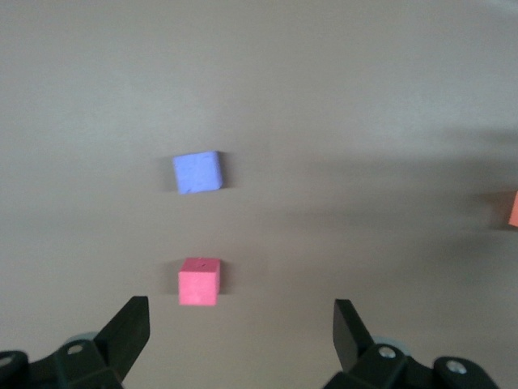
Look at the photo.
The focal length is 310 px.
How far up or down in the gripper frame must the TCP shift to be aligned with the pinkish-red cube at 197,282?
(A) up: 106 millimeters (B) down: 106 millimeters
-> (B)
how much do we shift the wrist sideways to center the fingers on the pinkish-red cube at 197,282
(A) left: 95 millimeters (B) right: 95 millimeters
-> (A)
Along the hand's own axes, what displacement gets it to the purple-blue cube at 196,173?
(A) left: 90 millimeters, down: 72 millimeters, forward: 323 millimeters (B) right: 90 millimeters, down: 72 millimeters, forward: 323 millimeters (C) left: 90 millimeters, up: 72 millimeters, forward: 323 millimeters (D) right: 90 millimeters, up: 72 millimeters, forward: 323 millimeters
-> (C)
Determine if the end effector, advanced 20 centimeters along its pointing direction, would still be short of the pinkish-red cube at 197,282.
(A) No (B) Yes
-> (B)
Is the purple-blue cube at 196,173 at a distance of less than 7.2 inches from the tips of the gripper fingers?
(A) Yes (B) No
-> (B)
